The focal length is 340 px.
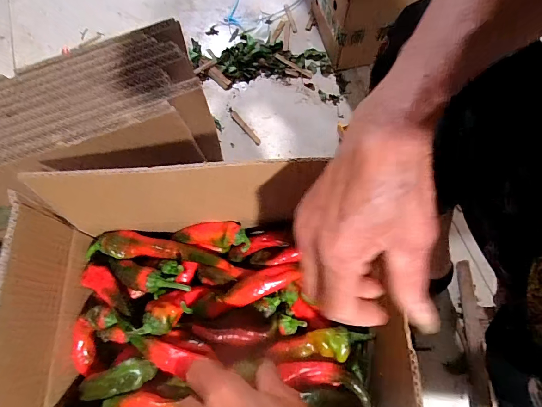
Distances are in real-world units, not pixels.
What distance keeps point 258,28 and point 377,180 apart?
68.5 cm

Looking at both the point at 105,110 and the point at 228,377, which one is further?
the point at 105,110

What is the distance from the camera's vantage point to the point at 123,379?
11.66 inches

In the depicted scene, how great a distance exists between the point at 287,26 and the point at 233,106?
0.218 meters

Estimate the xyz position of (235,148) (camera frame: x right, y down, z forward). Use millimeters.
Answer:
(-74, -113, 694)

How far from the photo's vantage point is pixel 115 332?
1.087ft

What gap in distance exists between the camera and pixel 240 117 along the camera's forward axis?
2.328ft

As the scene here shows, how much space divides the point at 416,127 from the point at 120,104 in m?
0.262

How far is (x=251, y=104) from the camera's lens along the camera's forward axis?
0.716 metres

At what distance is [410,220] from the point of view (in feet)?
0.612

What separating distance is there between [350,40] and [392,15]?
0.273 ft

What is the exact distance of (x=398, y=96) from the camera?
0.194 meters

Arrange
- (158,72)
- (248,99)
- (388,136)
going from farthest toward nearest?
(248,99)
(158,72)
(388,136)

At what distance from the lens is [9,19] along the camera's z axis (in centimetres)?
80.4

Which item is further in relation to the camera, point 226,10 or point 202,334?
point 226,10

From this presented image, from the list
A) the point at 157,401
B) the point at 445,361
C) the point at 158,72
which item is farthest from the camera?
the point at 445,361

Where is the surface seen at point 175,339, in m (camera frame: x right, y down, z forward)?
(-0.090, 0.128, 0.317)

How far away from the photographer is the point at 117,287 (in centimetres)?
32.9

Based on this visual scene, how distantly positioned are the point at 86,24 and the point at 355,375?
91.1cm

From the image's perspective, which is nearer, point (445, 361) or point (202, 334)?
point (202, 334)

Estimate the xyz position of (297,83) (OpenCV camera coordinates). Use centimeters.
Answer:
(5.7, -25.7, 72.2)

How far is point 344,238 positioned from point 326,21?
64.9cm

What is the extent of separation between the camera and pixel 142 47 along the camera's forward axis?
33.8 cm
